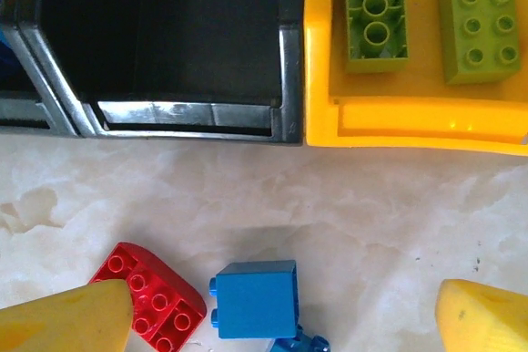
Pulling the red studded brick at pixel (160, 300) to centre it in the picture: is the leading edge its left or right side? Right
With pixel columns counted from the left edge, is the red studded brick at pixel (160, 300)'s column minus the centre column negative or positive? Negative
